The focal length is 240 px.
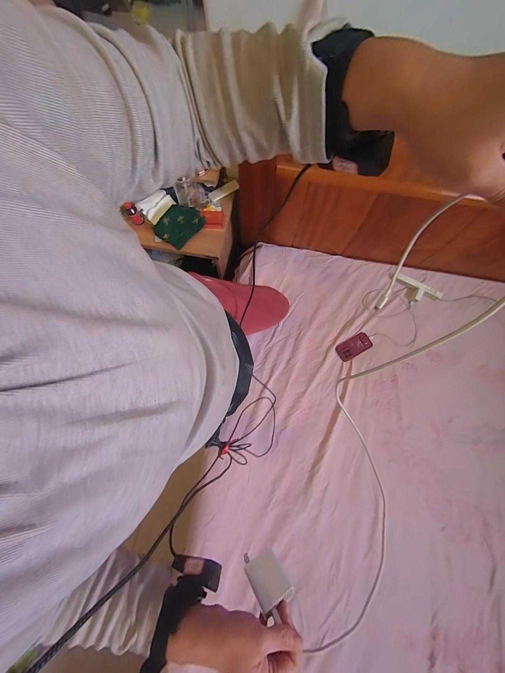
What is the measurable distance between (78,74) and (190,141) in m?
0.106

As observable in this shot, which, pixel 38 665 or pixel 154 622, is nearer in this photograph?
pixel 38 665

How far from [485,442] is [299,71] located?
4.311 feet

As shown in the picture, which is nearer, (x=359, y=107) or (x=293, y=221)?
(x=359, y=107)

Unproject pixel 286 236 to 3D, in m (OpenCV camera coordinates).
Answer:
(0.149, -0.440, 1.045)

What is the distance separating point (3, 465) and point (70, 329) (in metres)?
0.090

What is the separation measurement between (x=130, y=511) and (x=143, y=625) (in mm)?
200

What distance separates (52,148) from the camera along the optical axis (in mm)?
135

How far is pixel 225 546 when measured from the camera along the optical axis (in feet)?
2.781

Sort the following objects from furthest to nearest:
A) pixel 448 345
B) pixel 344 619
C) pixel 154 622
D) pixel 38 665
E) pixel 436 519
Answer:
pixel 448 345 → pixel 436 519 → pixel 344 619 → pixel 154 622 → pixel 38 665

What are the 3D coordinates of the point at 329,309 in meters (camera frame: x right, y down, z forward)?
(0.347, -0.122, 1.075)

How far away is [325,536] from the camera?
2.828 ft

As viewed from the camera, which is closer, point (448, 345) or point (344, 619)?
point (344, 619)

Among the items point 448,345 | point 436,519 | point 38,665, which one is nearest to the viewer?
point 38,665

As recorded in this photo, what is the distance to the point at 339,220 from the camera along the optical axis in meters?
0.953

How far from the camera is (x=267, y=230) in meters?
1.032

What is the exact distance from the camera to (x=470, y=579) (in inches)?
32.14

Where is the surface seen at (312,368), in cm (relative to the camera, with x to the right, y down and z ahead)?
(25.5, 13.7, 101.1)

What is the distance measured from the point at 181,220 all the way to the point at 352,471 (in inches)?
45.17

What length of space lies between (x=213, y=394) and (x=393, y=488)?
3.145ft

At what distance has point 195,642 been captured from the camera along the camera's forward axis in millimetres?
274

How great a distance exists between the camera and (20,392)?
137 mm

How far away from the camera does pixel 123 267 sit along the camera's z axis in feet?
0.620
